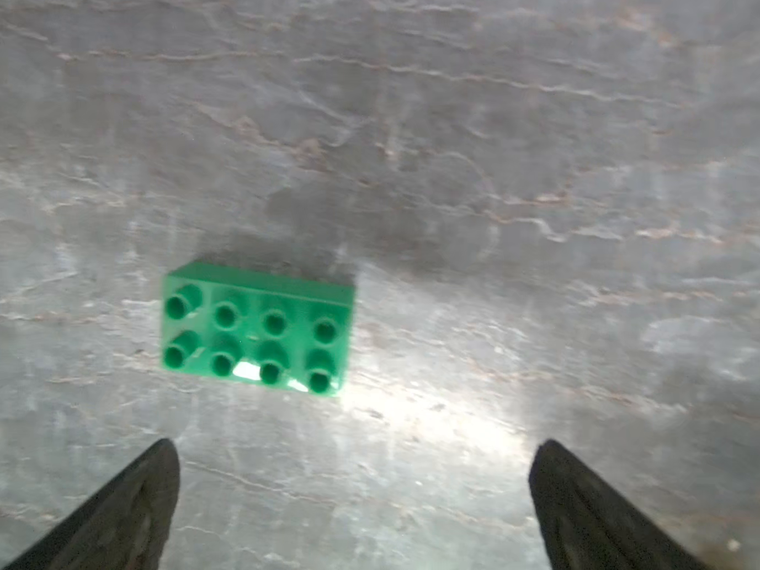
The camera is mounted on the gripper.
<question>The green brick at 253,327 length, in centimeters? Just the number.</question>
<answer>6.0</answer>
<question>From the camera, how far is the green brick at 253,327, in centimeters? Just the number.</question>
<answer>12.1</answer>
